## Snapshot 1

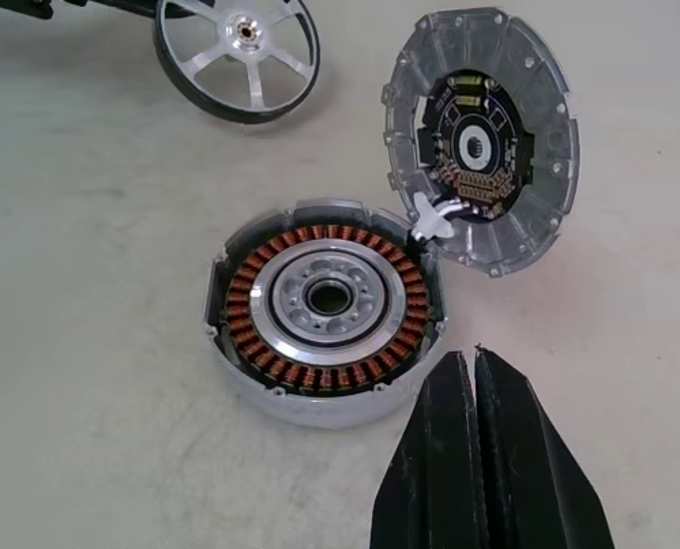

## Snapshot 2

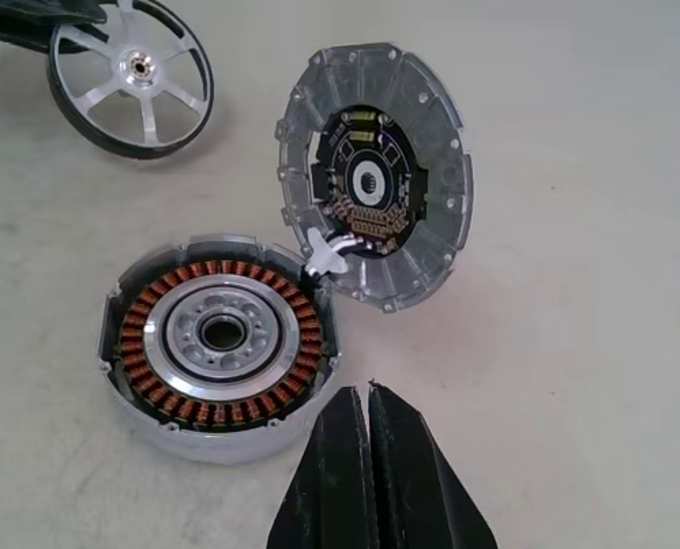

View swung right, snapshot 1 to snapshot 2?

Yes.

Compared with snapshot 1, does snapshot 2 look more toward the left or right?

Right.

